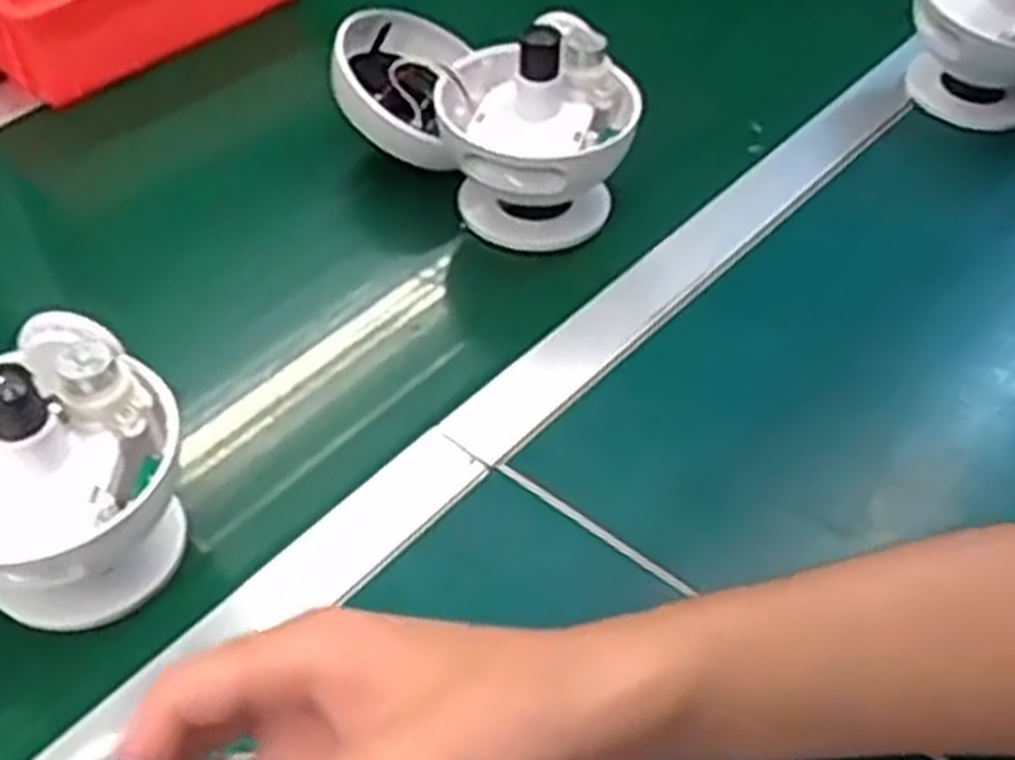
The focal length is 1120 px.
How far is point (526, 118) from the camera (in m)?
0.622
